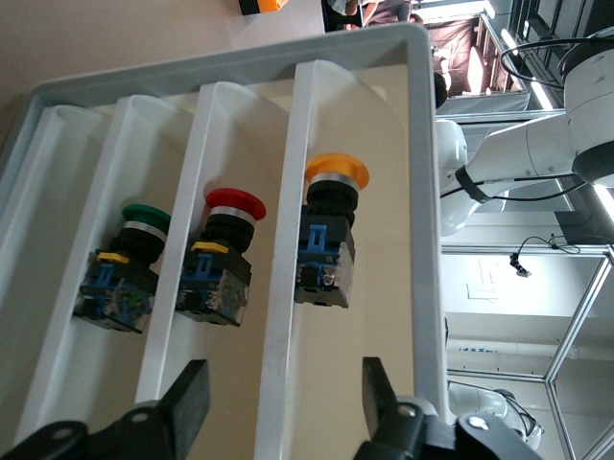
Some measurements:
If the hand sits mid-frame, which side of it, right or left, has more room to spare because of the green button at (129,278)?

right

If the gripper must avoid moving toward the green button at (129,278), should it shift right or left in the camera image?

right

